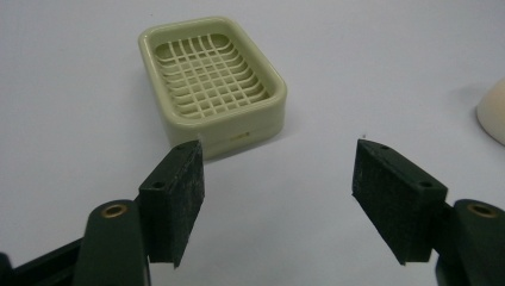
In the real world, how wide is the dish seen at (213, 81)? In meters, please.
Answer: 0.08
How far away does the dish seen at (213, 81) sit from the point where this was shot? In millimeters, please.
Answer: 201
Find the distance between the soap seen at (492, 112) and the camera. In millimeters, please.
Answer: 195
